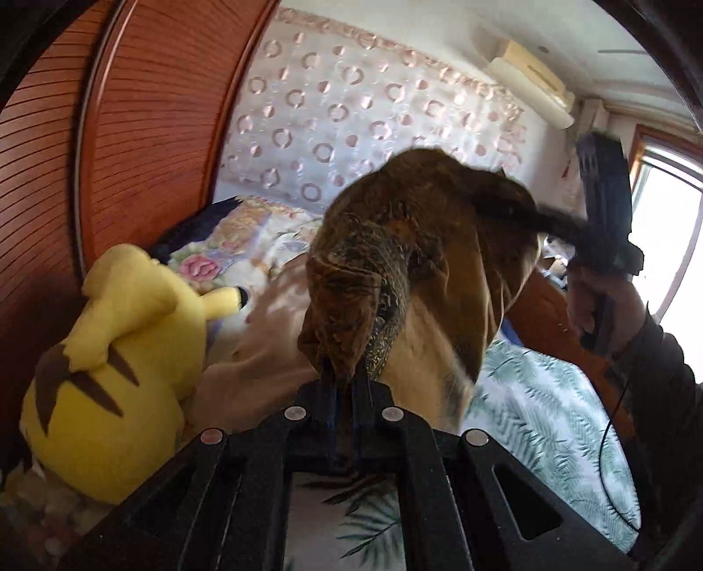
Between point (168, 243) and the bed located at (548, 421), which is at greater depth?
Point (168, 243)

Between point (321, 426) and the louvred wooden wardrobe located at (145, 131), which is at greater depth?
The louvred wooden wardrobe located at (145, 131)

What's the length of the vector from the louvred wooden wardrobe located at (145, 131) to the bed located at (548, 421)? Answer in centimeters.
96.7 cm

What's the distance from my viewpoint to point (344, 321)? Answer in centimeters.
10.9 cm

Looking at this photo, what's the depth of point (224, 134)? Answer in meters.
0.860 m

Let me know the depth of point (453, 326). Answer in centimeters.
15.5 cm

